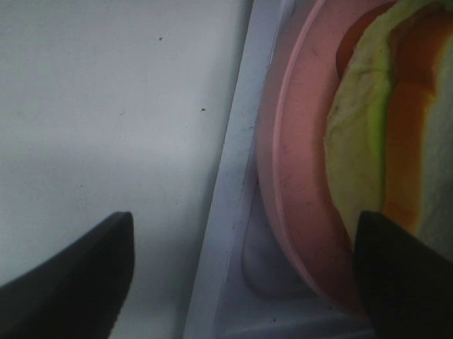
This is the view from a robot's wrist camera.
How far is the pink plate at (x=302, y=81) laterally from where the fingertips are? (in centimetres) Right by 2.9 centimeters
fingertips to the pink plate at (x=302, y=81), forward component along the tool axis only? (in centimetres) 8.7 centimeters
For the pink plate at (x=302, y=81), give the up-or-down offset from the gripper's boresight in the wrist image. (in centimetres) Up by 3.1 centimeters
